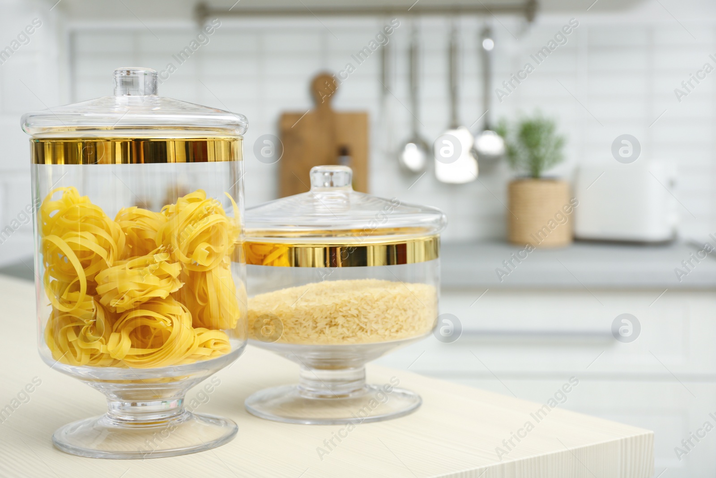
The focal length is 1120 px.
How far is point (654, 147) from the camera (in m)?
2.386
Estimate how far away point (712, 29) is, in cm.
233.4
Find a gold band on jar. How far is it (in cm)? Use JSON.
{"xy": [134, 150], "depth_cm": 74.3}
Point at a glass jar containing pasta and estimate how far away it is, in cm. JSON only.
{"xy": [139, 263], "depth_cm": 73.5}
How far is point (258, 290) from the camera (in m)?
0.847
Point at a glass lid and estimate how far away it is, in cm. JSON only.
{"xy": [133, 114], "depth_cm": 75.1}
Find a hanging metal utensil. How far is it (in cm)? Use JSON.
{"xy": [456, 136], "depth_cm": 236.8}
